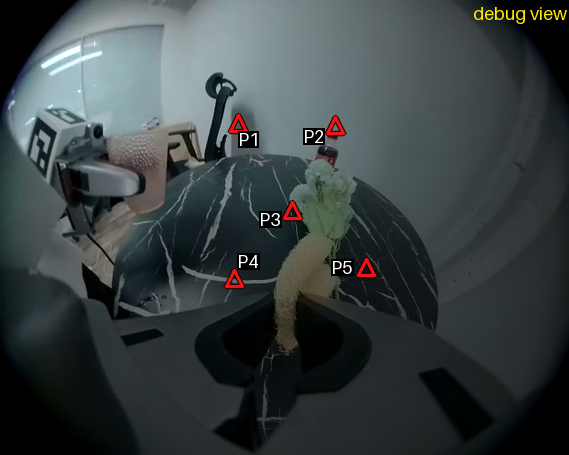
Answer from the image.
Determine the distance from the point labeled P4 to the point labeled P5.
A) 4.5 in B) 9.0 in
B
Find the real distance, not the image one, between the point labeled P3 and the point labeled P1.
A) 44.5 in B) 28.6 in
A
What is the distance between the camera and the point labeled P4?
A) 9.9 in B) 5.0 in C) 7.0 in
C
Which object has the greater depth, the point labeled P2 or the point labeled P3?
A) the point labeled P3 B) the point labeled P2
B
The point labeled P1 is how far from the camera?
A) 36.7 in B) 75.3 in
A
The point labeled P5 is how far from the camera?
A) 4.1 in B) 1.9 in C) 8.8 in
C
